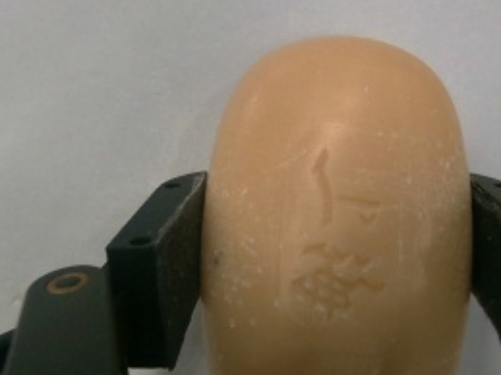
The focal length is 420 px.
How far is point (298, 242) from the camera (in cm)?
7.8
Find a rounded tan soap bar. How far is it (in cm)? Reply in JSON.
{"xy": [335, 275], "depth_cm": 7.7}
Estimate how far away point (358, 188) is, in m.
0.079
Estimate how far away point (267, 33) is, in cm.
11.9
